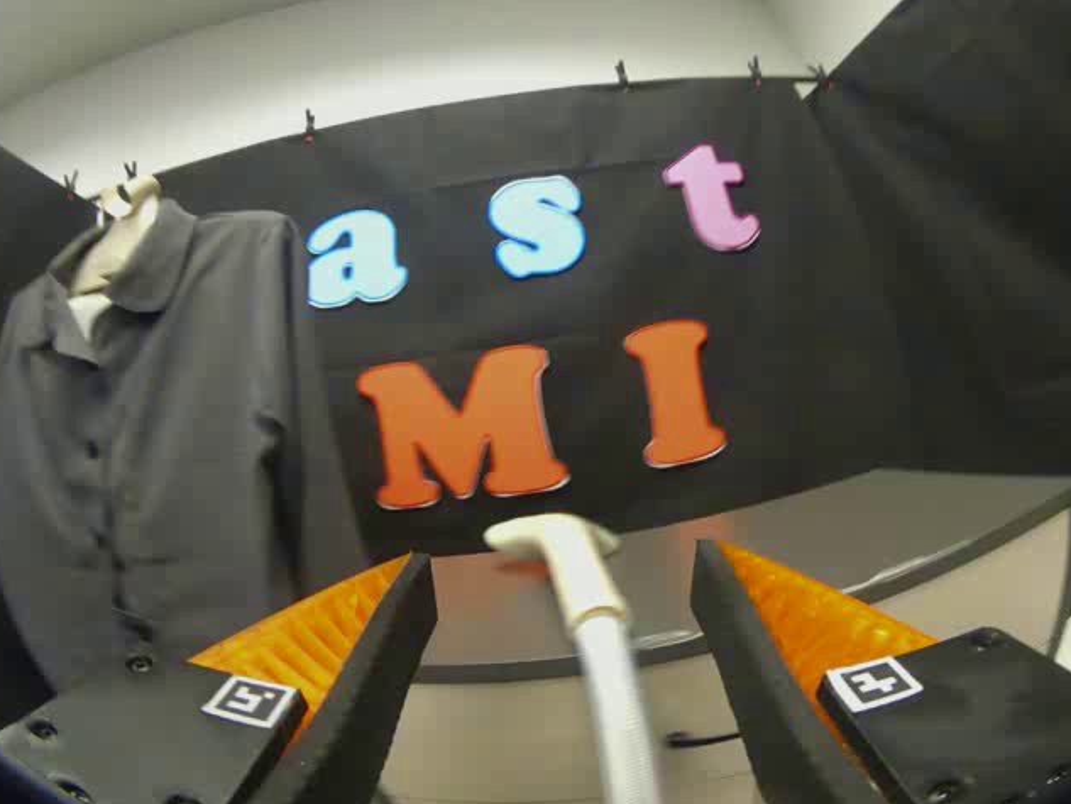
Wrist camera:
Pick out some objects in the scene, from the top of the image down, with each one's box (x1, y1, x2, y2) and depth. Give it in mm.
- pink letter: [663, 144, 760, 252]; 1237 mm
- clothes hanger: [69, 162, 161, 296]; 475 mm
- blue letter: [487, 176, 585, 279]; 1179 mm
- blue letter: [306, 210, 408, 308]; 1160 mm
- orange letter: [624, 320, 726, 469]; 1069 mm
- orange letter: [357, 345, 570, 509]; 1068 mm

